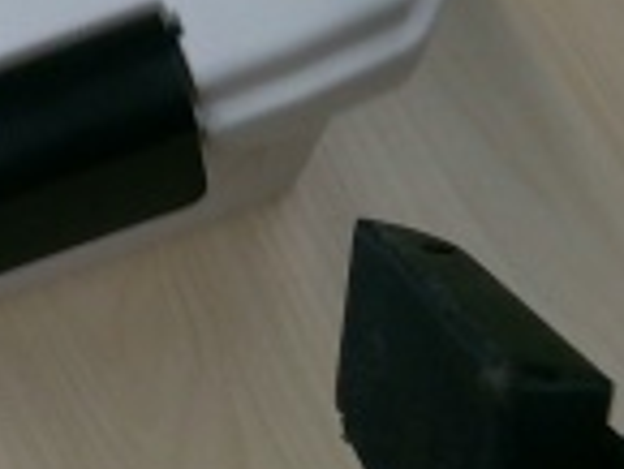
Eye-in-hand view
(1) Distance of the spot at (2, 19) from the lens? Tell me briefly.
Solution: The distance between the lens and the spot at (2, 19) is 15.6 cm.
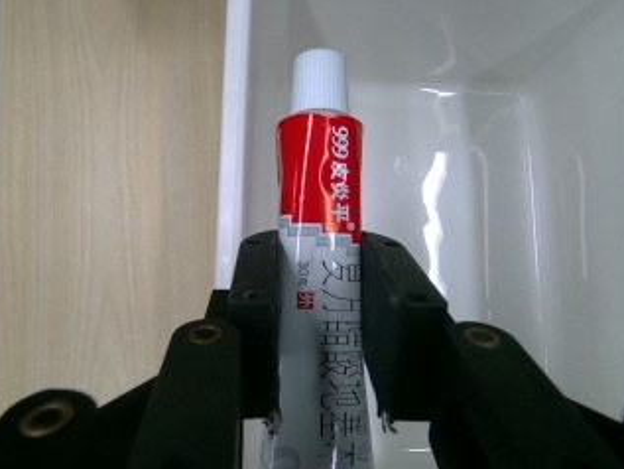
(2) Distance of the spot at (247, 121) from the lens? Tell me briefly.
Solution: The distance between the lens and the spot at (247, 121) is 11.8 cm.
